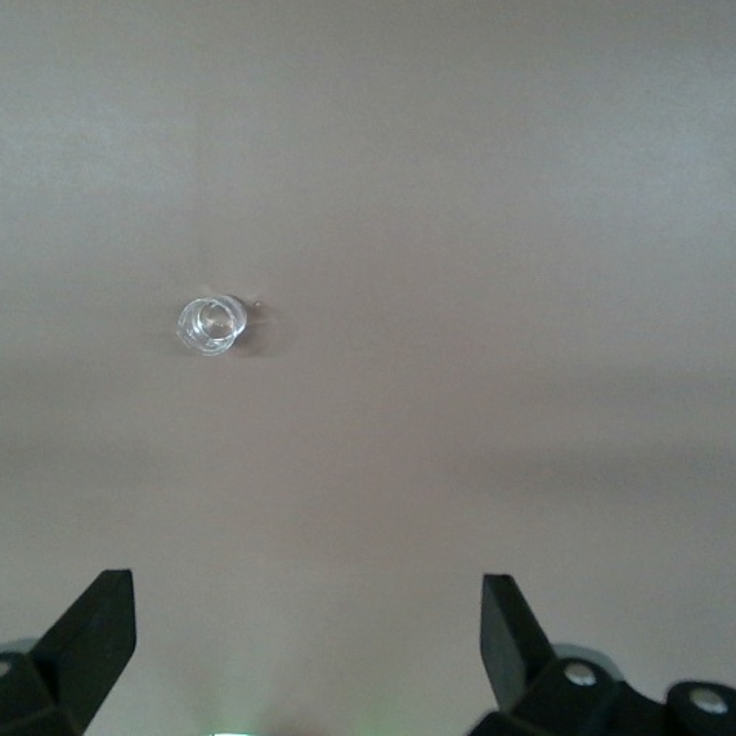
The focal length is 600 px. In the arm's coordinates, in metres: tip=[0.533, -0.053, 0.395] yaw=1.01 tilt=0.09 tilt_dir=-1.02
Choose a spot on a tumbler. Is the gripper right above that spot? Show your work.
Tumbler: at (212, 325)
Going straight down, the gripper lands at: (353, 349)
Gap right in the picture: about -0.131 m
Gap up in the picture: about 0.024 m
Picture right, in the arm's axes = (cos(yaw), sin(yaw)) = (cos(1.01), sin(1.01)) = (0.532, 0.847)
Picture up, in the arm's axes = (-sin(yaw), cos(yaw)) = (-0.847, 0.532)
Move = gap right * picture right + gap up * picture up = -0.131 * (0.532, 0.847) + 0.024 * (-0.847, 0.532) = (-0.090, -0.098) m
Goal = tip + move = (0.533, -0.053) + (-0.090, -0.098) = (0.443, -0.151) m
Length of the move = sqrt((-0.090)^2 + (-0.098)^2) = 0.133 m
Lined up (within 0.02 m)? 0.133 >= 0.02, so no
